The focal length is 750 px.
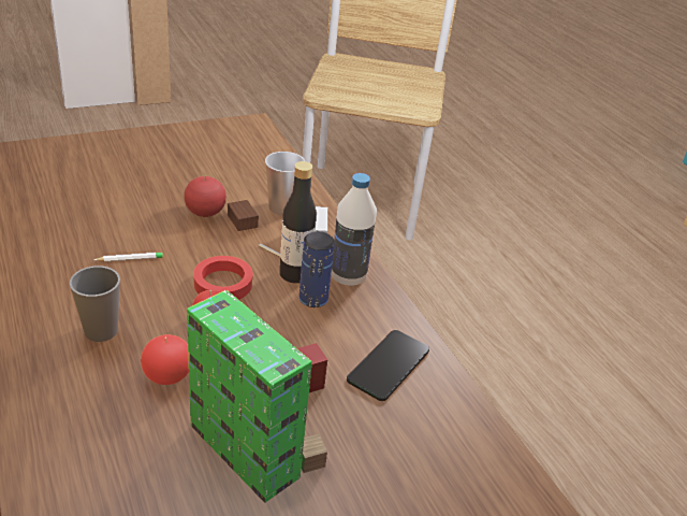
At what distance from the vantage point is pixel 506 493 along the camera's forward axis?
1061 millimetres

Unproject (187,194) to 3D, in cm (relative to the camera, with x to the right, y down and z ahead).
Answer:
(-30.9, -12.6, 149.1)

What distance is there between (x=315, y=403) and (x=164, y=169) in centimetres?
74.2

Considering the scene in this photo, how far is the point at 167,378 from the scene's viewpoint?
1.126 m

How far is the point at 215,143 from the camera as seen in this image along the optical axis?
177.7cm

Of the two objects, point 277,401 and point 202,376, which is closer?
point 277,401

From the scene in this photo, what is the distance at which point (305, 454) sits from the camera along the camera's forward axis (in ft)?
3.412

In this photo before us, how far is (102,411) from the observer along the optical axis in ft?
3.633

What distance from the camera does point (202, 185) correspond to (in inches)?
58.46

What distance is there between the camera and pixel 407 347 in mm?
1268

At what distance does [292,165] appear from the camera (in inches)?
61.48

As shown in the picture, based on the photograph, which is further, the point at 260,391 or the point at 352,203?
the point at 352,203

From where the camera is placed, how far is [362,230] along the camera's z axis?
132.8 centimetres

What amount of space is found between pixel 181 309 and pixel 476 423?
0.530 meters

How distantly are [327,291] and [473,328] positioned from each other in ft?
3.395

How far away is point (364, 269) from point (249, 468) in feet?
1.621

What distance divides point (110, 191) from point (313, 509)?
0.858 meters

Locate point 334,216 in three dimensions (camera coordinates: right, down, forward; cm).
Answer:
(-1.9, -8.7, 157.9)

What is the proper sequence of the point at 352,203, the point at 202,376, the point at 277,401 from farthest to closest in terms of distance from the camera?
the point at 352,203
the point at 202,376
the point at 277,401

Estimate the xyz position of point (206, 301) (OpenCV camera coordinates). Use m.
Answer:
(-0.178, 0.056, 0.980)

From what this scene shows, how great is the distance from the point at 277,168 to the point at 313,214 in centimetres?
28.2

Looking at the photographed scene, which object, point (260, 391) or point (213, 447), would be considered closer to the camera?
point (260, 391)

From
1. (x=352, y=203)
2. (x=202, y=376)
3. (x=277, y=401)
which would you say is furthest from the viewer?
(x=352, y=203)
